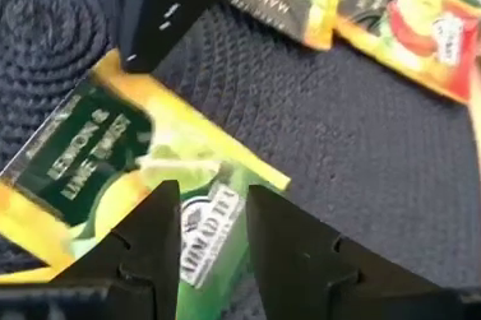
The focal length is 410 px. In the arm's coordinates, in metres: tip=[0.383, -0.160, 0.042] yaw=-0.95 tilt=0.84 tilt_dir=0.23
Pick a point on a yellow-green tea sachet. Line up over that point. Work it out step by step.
Yellow-green tea sachet: at (114, 163)
Going straight down, the gripper lands at: (176, 220)
Gap right in the image ≈ -0.023 m
Gap up in the image ≈ 0.016 m
Image right, in the arm's axes = (cos(yaw), sin(yaw)) = (cos(-0.95), sin(-0.95)) = (0.582, -0.813)
Image up, in the arm's axes = (-sin(yaw), cos(yaw)) = (0.813, 0.582)
Move = gap right × image right + gap up × image up = -0.023 × (0.582, -0.813) + 0.016 × (0.813, 0.582) = (0.000, 0.028) m
New position = tip + move = (0.383, -0.160) + (0.000, 0.028) = (0.383, -0.132) m
Length of the move = √(0.000² + 0.028²) = 0.028 m
Already lined up (within 0.02 m)? 0.028 ≥ 0.02, so no
